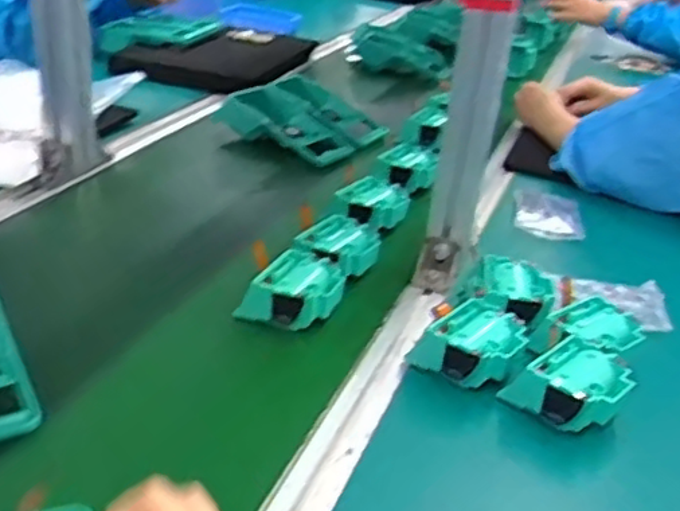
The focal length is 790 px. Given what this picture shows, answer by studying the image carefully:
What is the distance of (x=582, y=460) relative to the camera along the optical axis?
0.58m

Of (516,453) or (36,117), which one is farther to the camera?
(36,117)

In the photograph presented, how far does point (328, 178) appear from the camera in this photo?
1.01 m

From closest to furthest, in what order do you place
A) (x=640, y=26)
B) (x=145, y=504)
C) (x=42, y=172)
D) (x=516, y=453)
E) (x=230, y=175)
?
(x=145, y=504) → (x=516, y=453) → (x=42, y=172) → (x=230, y=175) → (x=640, y=26)

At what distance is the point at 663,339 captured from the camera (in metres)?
0.69

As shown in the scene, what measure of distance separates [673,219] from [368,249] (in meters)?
0.45

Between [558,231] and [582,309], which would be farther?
[558,231]

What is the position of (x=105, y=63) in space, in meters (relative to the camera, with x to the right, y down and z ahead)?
(-0.379, -0.308, 1.304)

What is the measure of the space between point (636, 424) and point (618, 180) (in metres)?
0.44

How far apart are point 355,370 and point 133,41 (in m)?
0.91

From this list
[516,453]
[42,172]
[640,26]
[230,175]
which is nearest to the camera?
[516,453]

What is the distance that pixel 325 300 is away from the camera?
0.66 m

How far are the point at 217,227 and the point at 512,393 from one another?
422 millimetres

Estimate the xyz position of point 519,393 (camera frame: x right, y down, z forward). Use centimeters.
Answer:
(13.4, 10.3, 58.2)

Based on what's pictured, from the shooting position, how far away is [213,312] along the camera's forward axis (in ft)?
2.29

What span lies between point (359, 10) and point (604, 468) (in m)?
1.78

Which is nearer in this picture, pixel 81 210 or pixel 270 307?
pixel 270 307

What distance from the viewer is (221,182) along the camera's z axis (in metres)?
1.00

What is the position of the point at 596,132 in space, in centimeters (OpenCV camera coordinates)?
(31.6, -15.1, 97.7)

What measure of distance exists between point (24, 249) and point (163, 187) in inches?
8.30

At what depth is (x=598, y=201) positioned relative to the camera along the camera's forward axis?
0.99 metres

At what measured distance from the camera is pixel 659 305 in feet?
2.38

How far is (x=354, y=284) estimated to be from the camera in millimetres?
739
